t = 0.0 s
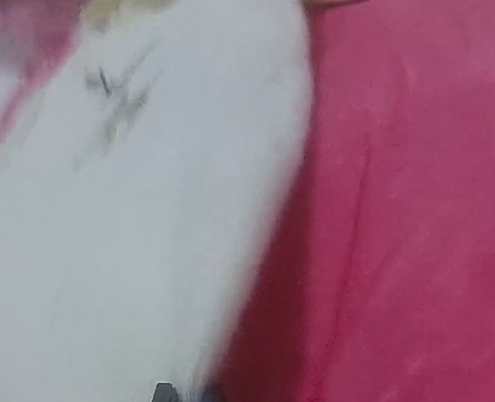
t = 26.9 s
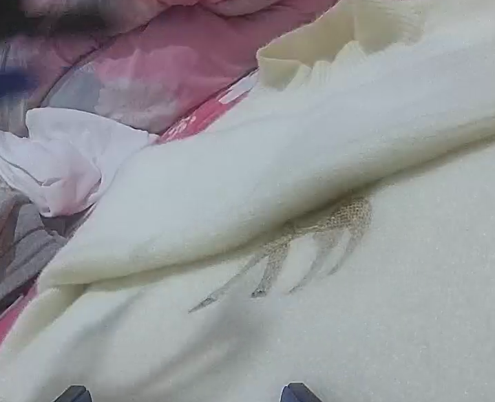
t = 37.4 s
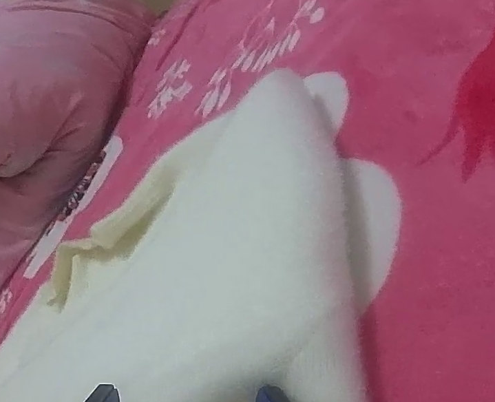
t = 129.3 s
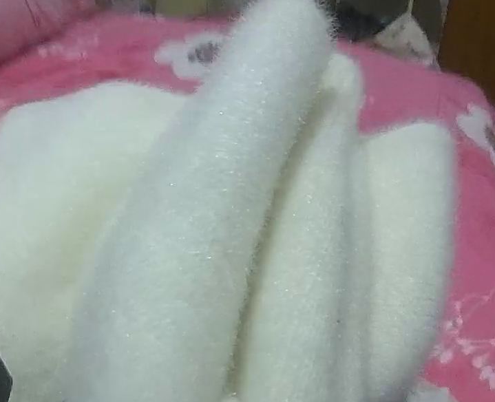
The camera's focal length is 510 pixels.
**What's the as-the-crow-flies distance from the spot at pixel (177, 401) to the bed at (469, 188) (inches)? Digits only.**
27.6

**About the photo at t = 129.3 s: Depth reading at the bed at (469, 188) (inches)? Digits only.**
27.3

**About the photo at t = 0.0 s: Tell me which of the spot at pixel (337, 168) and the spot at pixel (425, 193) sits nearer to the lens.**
spot at pixel (425, 193)

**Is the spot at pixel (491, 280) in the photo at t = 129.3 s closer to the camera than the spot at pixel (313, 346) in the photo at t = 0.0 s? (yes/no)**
No

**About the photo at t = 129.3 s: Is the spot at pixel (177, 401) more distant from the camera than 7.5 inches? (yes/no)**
No

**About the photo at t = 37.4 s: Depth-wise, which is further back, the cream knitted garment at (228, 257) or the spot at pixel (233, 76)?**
spot at pixel (233, 76)

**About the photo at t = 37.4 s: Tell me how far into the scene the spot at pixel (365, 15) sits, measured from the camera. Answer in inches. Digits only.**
12.3

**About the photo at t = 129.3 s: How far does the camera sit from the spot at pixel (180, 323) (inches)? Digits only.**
3.3

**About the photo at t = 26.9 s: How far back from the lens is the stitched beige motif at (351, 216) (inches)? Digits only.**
8.8

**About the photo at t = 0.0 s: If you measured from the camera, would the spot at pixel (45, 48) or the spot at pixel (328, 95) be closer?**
spot at pixel (328, 95)

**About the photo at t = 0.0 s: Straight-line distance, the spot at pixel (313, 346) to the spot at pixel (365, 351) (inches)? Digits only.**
0.9

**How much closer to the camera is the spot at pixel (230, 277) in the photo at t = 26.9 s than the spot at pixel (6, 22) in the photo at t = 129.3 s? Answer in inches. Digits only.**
24.4

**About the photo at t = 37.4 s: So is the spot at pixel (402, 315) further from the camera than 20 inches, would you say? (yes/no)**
No

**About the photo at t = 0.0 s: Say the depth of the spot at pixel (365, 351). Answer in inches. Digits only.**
6.6

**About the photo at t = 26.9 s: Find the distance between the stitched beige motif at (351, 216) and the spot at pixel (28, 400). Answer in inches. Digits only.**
7.8

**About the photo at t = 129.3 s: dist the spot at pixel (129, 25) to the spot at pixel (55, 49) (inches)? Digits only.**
8.0

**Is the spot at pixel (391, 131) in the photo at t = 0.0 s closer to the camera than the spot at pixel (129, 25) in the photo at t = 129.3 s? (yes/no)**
Yes

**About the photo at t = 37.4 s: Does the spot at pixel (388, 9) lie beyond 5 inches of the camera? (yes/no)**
Yes

